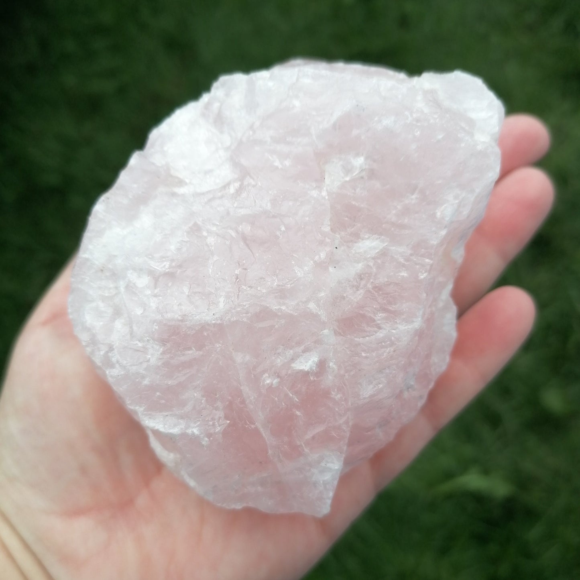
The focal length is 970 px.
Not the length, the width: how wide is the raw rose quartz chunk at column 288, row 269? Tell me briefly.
Looks like 8.4 centimetres.
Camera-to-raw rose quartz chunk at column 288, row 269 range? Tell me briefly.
Looks like 21.2 centimetres.
